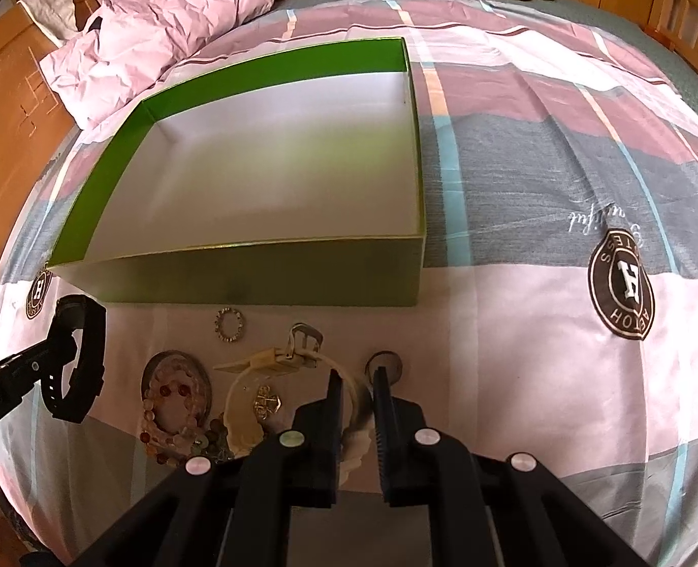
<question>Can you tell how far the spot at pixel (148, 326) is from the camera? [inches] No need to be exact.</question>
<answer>8 in, roughly.</answer>
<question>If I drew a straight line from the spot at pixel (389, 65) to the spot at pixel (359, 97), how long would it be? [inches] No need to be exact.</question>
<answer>My estimate is 2 in.</answer>
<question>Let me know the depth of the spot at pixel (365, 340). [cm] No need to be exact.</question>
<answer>Close to 17 cm.</answer>
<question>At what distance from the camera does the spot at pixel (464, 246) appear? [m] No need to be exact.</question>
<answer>Roughly 0.19 m from the viewpoint.</answer>
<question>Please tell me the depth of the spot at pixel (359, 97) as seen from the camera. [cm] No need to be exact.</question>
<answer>25 cm from the camera.</answer>
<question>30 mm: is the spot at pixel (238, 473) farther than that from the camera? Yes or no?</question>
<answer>Yes.</answer>
